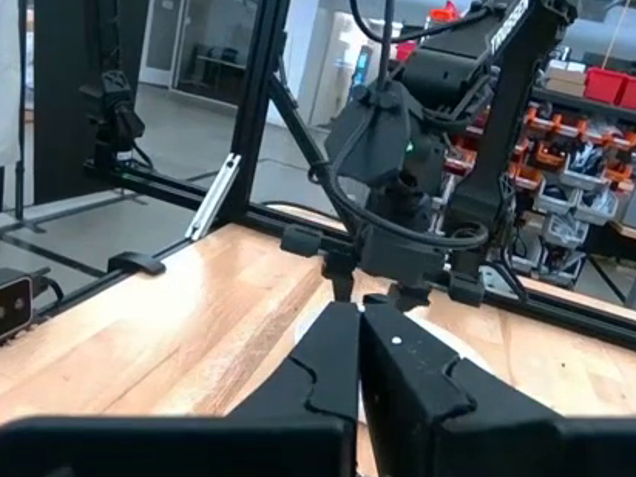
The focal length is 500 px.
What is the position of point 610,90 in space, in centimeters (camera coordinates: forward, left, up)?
(198.5, -116.5, 59.1)

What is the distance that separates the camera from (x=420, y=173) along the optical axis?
0.399 m

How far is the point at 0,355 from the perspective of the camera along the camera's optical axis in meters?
0.371

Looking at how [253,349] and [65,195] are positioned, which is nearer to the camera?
[253,349]

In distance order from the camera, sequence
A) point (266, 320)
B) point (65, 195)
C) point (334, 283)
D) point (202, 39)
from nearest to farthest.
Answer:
1. point (334, 283)
2. point (266, 320)
3. point (65, 195)
4. point (202, 39)

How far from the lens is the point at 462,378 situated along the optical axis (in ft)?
0.225

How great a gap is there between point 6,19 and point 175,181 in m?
1.945

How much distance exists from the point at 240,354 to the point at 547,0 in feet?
1.567

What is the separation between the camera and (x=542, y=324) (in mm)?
677

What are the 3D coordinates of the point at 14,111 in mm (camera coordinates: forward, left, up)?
(2339, 1456, 607)

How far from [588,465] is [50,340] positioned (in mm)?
441

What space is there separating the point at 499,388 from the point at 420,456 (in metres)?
0.014

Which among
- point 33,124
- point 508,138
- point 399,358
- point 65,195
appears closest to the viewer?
point 399,358

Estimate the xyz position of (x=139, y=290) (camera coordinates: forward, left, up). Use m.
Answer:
(0.510, 0.184, -0.054)

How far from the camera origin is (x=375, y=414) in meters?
0.089

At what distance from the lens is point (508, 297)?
2.292 feet

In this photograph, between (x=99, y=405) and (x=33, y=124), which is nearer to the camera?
(x=99, y=405)

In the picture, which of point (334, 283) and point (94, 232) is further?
point (94, 232)

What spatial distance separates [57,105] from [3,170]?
17.35 inches

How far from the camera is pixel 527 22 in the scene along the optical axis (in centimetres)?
54.8

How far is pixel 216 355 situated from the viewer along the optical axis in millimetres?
438

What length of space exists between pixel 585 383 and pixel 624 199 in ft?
5.925

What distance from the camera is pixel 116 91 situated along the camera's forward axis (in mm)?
748
